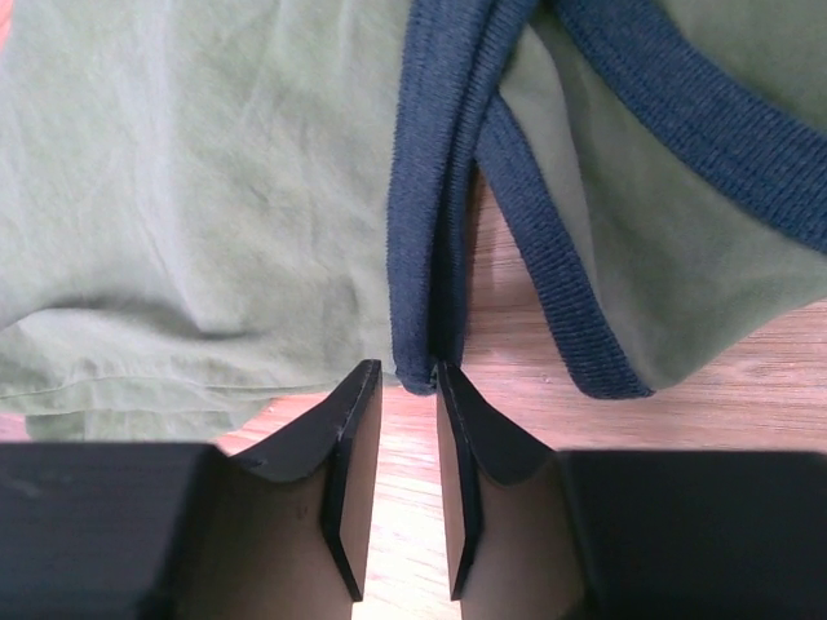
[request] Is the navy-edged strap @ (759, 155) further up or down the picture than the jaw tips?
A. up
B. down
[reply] A
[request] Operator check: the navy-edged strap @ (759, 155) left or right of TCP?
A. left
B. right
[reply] B
